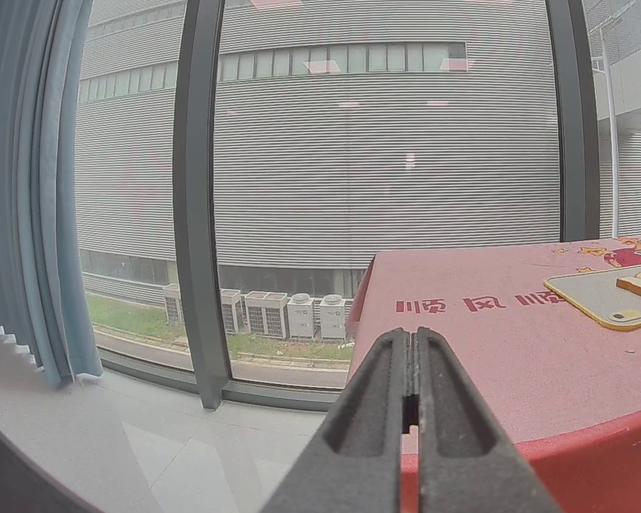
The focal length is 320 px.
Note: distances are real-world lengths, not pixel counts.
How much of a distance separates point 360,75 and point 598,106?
3.168 feet

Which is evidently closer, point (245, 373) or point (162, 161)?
point (162, 161)

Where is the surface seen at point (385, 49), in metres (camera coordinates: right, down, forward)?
(0.215, -0.760, 0.996)

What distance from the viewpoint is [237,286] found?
1.375 meters

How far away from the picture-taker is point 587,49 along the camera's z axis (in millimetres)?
683

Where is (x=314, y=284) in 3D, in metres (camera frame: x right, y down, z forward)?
(-0.026, 0.111, 1.289)

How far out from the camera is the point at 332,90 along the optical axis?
1084 mm

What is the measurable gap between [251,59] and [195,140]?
0.393m

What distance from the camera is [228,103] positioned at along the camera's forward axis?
119.9 cm

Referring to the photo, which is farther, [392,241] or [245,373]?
[245,373]

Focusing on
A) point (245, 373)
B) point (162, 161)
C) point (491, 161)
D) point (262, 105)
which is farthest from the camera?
point (245, 373)

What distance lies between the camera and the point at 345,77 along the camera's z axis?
3.478 feet

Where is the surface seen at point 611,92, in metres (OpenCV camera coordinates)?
(1.133, -0.595, 0.791)

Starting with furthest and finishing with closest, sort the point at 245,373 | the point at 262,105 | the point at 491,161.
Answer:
the point at 245,373 → the point at 262,105 → the point at 491,161

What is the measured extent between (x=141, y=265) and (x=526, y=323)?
1.498 meters

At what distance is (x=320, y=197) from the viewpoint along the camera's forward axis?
119.9 cm

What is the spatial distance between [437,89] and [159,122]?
1144 mm

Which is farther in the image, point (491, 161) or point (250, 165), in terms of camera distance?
point (250, 165)

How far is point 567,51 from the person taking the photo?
74.4 cm

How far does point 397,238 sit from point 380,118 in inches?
17.93

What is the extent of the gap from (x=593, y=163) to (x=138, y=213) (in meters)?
1.808

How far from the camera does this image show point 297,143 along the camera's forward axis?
46.03 inches

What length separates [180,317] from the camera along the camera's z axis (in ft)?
4.639
